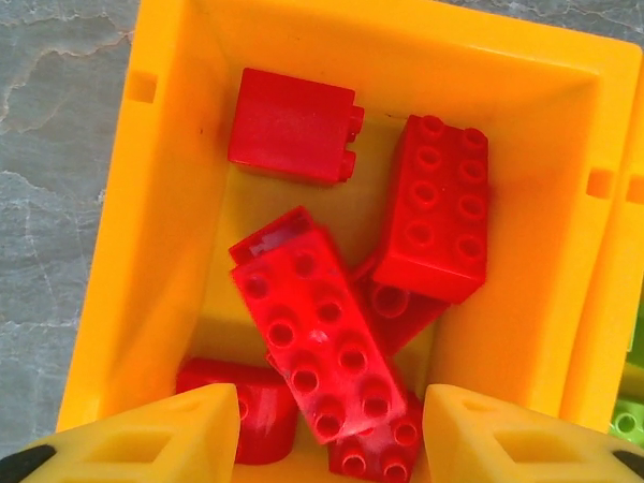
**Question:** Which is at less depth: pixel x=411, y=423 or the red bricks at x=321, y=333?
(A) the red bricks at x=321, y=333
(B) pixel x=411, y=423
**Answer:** (A) the red bricks at x=321, y=333

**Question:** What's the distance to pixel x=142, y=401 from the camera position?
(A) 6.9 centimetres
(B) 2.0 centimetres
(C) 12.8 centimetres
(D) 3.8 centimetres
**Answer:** (C) 12.8 centimetres

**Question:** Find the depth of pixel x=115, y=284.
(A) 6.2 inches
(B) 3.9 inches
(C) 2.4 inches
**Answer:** (B) 3.9 inches

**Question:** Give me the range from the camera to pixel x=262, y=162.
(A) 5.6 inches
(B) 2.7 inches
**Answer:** (A) 5.6 inches

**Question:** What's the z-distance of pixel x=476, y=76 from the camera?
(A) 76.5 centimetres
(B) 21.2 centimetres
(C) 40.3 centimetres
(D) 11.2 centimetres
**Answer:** (D) 11.2 centimetres

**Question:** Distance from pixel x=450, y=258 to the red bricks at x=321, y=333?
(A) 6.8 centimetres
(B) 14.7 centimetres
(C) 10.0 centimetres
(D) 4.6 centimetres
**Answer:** (D) 4.6 centimetres

